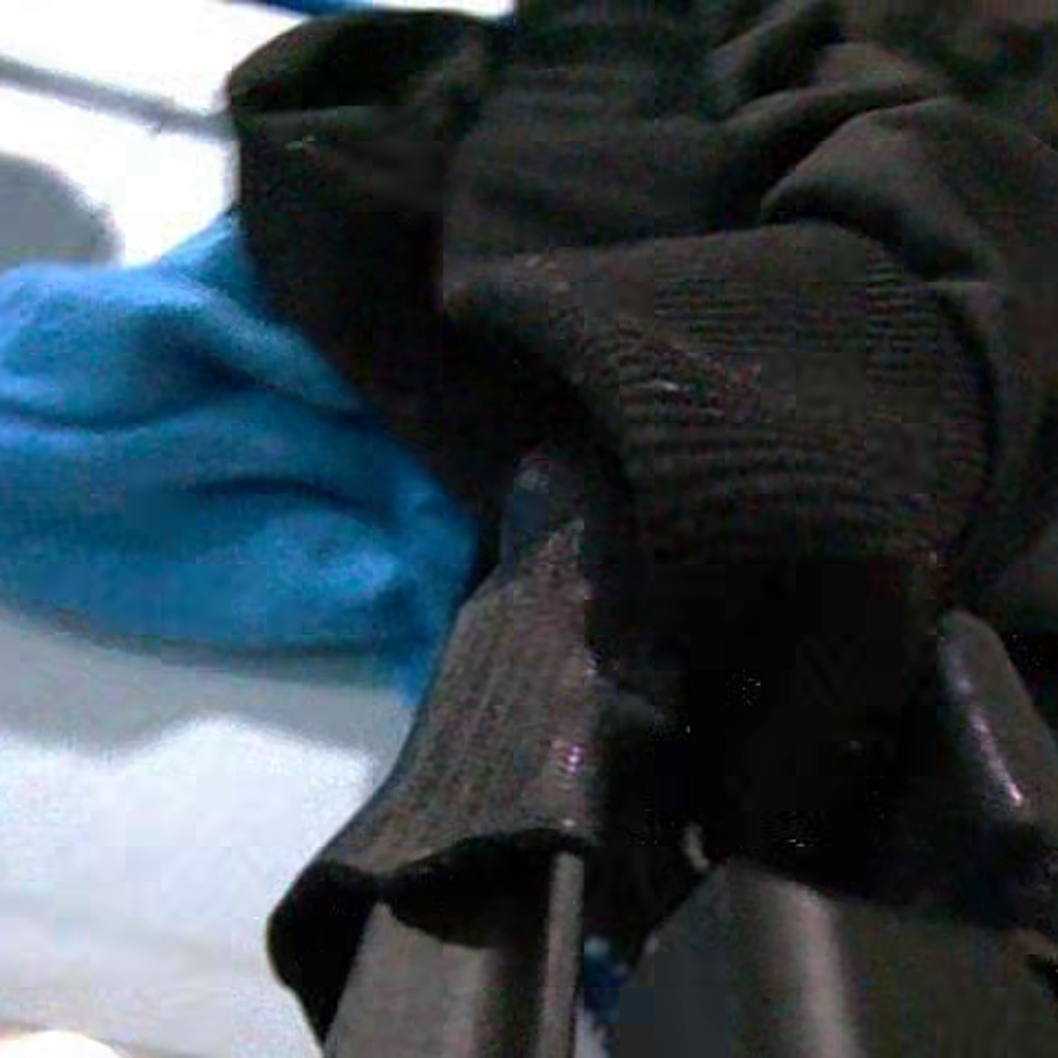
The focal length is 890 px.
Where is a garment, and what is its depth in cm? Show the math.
Pixel: (173, 474)
Endpoints: (173, 638), (243, 254)
Size in the image = √((243 - 173)² + (638 - 254)²) = 390 px
Real size ≈ 7.1 cm
Depth = focal length × real size / size in the image = 890 × 7.1 / 390 = 16.2 cm
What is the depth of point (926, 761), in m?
0.067
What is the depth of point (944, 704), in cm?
6.7
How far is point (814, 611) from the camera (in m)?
0.062
